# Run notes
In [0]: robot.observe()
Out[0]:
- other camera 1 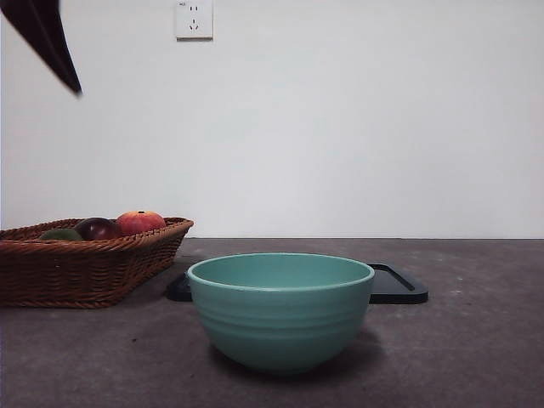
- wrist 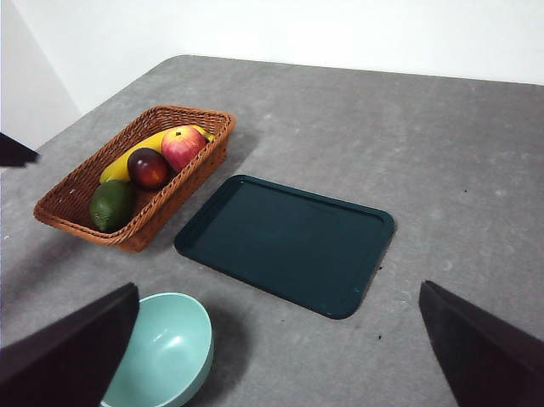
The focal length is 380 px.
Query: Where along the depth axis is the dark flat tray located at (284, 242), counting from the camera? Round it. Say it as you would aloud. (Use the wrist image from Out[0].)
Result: forty-nine centimetres
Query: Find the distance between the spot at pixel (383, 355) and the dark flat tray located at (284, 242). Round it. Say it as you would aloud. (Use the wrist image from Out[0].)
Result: eighteen centimetres
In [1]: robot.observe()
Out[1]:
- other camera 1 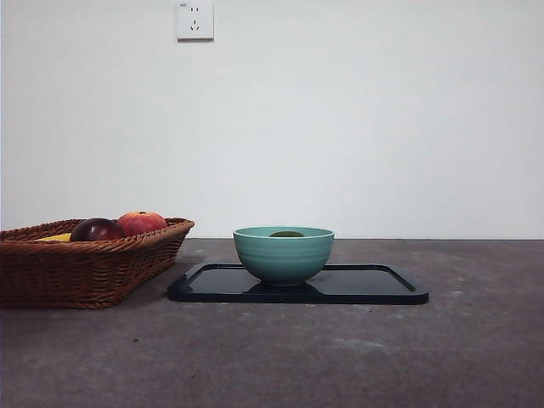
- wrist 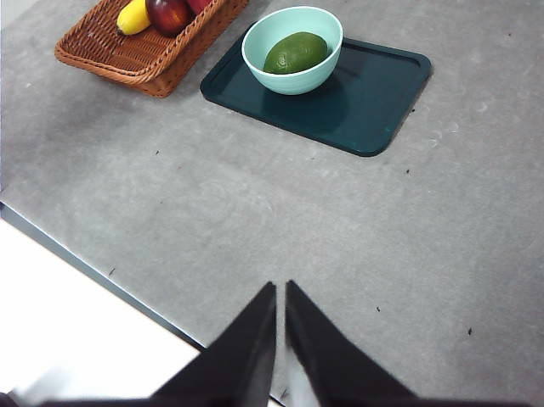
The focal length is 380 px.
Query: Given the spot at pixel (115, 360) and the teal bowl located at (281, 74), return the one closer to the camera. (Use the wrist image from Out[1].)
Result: the spot at pixel (115, 360)
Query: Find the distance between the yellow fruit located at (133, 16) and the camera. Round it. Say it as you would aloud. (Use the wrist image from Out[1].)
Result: fifty-six centimetres
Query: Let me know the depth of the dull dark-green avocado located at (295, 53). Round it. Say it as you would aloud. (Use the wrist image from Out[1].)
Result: forty-five centimetres
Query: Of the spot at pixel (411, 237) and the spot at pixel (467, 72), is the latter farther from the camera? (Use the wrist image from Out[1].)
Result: yes
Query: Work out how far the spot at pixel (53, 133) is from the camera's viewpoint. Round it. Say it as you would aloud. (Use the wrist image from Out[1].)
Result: fifty-three centimetres
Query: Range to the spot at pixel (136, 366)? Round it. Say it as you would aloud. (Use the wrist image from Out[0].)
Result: forty centimetres
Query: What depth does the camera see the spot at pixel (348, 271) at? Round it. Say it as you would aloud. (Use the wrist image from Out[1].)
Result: thirty-six centimetres
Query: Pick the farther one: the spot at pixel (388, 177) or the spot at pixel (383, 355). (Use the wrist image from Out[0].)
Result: the spot at pixel (388, 177)
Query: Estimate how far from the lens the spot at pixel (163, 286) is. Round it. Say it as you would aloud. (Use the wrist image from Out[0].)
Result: forty-eight centimetres
